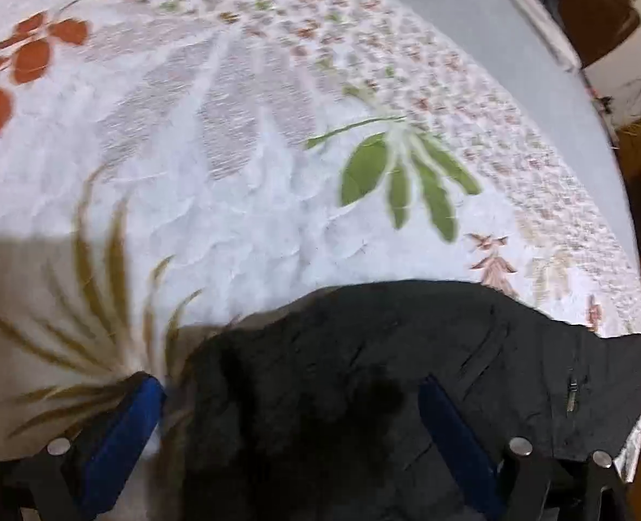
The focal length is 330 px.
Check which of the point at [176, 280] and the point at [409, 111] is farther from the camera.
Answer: The point at [409, 111], it's more distant.
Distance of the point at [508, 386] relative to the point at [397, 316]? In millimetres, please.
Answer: Estimated: 105 mm.
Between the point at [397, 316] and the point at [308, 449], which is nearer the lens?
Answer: I'd say the point at [308, 449].
